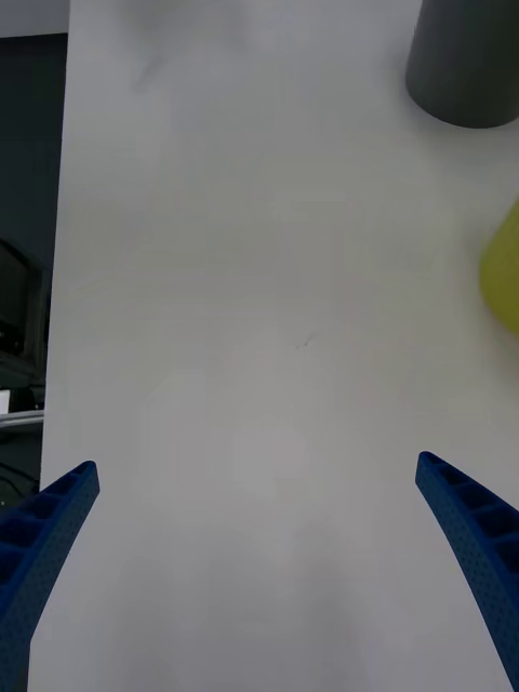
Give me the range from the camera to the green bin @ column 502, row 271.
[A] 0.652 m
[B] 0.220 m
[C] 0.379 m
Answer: C
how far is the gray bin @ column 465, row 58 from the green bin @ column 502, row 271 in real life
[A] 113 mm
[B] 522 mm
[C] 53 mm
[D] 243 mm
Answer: D
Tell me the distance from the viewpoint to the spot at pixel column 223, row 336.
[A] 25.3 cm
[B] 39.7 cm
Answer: B
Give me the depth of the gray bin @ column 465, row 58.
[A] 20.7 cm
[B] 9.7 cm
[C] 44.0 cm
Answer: C
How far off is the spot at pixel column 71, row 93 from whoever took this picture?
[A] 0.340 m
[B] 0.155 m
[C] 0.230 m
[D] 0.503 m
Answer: D
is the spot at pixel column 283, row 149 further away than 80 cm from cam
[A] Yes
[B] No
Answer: B
